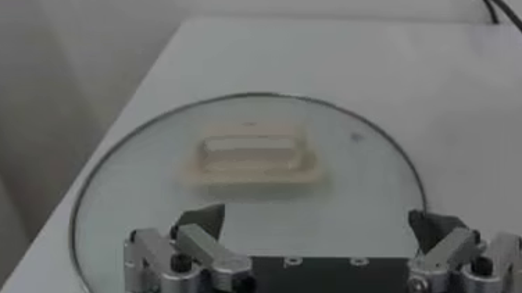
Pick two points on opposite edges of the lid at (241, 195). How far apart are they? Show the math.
Real size ≈ 28.1 cm
Opposite edges: (70, 240), (404, 153)
Size in pixels = √((404 − 70)² + (240 − 153)²) = 345 px
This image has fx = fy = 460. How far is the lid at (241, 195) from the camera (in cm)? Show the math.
Depth = focal length × real size / size in pixels = 460 × 28.1 / 345 = 37.5 cm
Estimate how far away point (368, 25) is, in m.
0.640
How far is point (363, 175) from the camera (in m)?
0.386
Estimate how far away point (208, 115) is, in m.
0.452
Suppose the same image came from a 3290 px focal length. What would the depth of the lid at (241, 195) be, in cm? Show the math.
Depth = focal length × real size / size in pixels = 3290 × 28.1 / 345 = 268.0 cm
